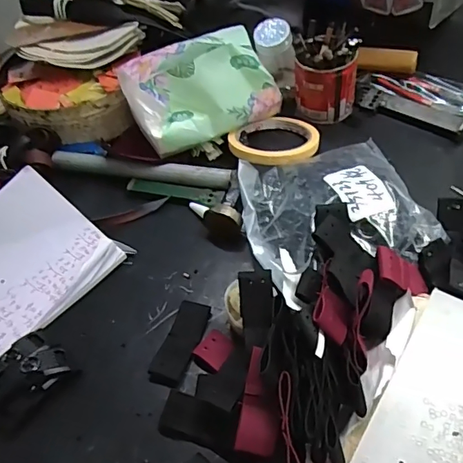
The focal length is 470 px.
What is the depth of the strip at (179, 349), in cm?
37.2
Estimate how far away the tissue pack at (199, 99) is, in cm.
49.3
